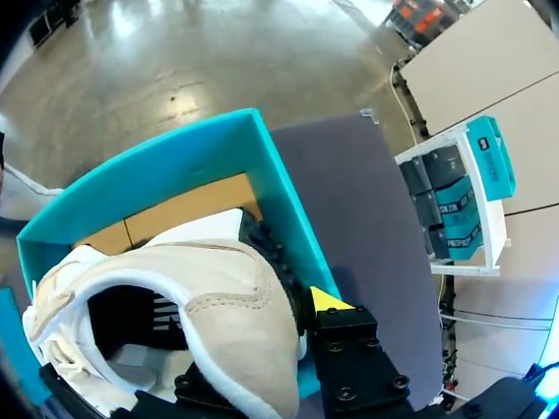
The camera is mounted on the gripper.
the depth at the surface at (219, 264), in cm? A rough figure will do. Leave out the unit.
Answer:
8
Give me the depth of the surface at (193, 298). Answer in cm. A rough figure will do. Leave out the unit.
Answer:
6
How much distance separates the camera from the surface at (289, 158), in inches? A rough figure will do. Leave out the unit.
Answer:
14
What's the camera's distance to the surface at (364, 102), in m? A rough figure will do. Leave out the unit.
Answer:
1.47
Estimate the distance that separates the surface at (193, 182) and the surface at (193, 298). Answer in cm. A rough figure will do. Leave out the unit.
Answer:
23
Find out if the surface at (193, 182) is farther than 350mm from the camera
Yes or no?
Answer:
No
